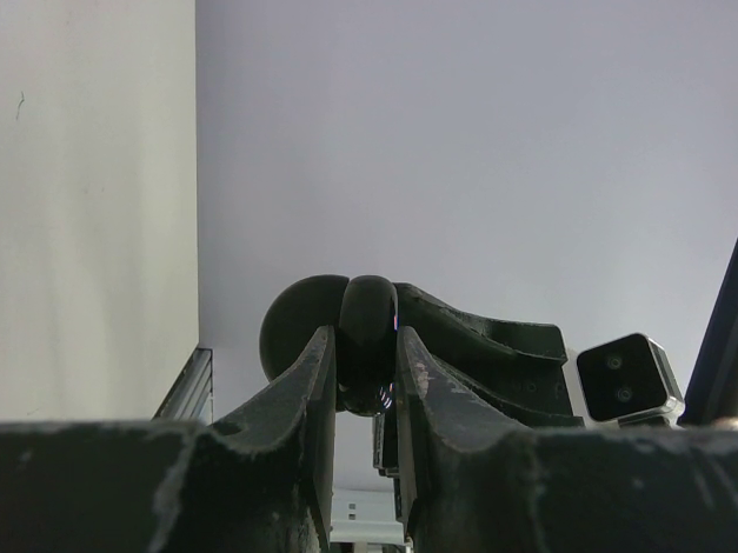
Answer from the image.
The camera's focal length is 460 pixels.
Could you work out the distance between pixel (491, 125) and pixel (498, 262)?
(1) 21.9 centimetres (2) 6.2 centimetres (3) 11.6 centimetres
1
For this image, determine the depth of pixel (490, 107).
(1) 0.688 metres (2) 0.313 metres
1
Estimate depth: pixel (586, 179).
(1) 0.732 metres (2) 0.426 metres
1
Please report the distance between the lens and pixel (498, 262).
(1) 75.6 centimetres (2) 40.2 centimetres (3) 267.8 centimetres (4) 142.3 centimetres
1
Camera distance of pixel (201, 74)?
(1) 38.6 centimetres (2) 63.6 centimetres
2
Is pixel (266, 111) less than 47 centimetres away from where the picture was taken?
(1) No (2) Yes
1
